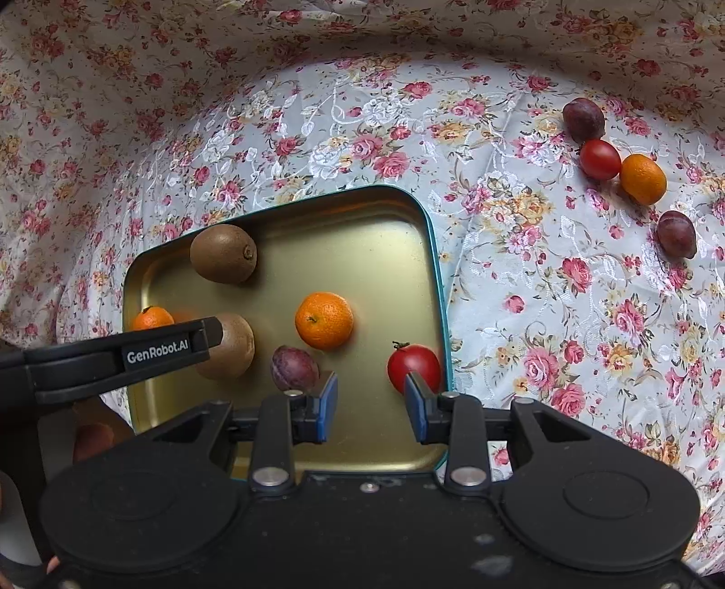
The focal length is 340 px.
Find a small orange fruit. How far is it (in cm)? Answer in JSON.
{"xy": [323, 320], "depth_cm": 23.2}
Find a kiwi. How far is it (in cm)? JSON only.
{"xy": [222, 254], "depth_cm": 24.7}
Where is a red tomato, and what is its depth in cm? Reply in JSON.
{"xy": [600, 160], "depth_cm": 20.5}
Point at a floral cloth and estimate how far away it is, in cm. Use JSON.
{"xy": [149, 121], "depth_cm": 37.3}
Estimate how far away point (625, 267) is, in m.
0.210
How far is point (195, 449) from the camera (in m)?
0.061
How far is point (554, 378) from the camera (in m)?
0.215
